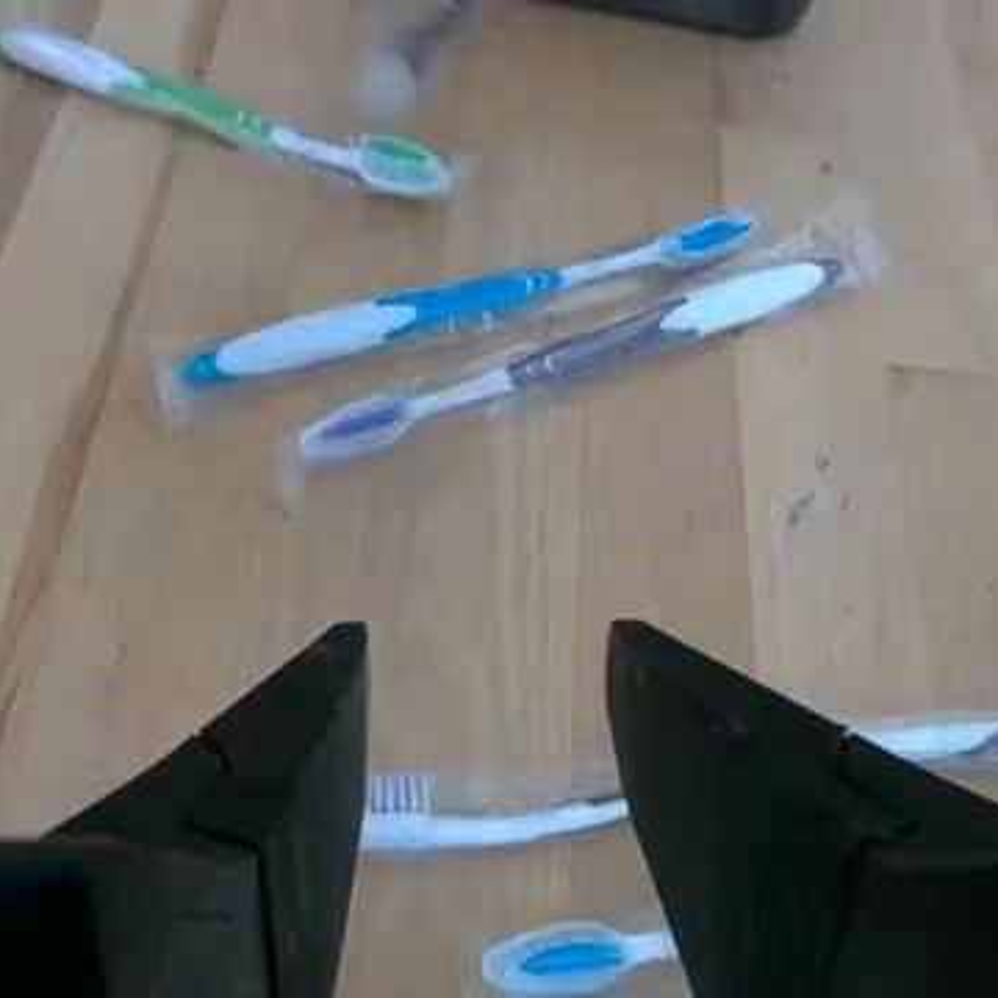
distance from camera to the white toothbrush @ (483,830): 20.9 cm
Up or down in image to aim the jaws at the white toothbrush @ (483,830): Down
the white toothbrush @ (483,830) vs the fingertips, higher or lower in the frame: Lower
